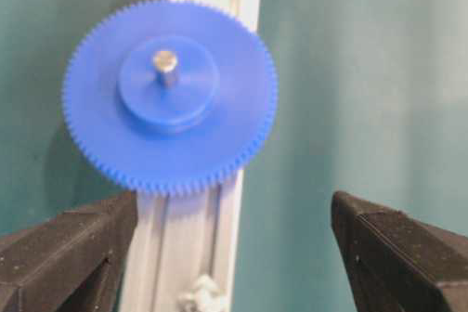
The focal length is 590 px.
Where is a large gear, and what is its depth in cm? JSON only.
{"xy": [173, 131], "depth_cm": 34.2}
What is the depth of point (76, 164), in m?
0.383
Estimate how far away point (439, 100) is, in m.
0.419
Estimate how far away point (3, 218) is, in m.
0.364
